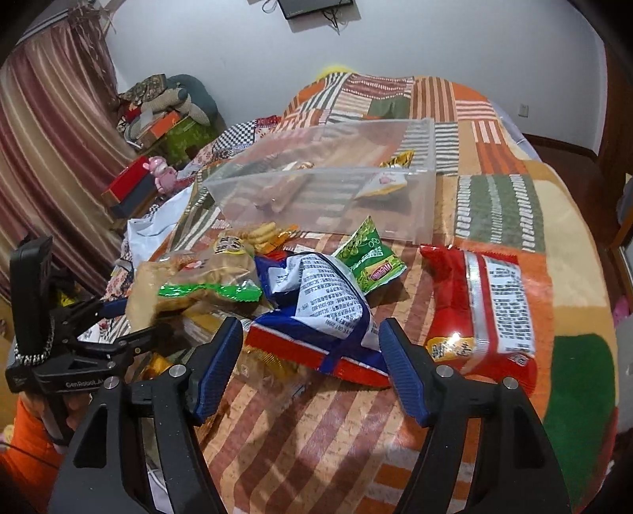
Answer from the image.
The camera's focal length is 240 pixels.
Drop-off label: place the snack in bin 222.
> I'm trying to figure out if the blue-white-red snack bag seen at column 321, row 308 or the pink toy seen at column 162, row 174 is closer to the camera. Which?
blue-white-red snack bag
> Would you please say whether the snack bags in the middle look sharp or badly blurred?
Fairly sharp.
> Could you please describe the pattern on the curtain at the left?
The curtain has vertical stripes.
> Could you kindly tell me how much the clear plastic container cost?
I can't tell the container's price from the photo.
> How far do you reckon pixel column 467, row 233 is from the blue-white-red snack bag seen at column 321, row 308? (in cm)
16.5
> Pick the nearer of the red snack bag seen at column 479, row 308 and the patchwork quilt seen at column 495, row 198.
red snack bag
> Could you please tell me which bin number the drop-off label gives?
Bin 222.
> From this vantage point, how far off is pixel column 467, row 233? (in cm)
18.9
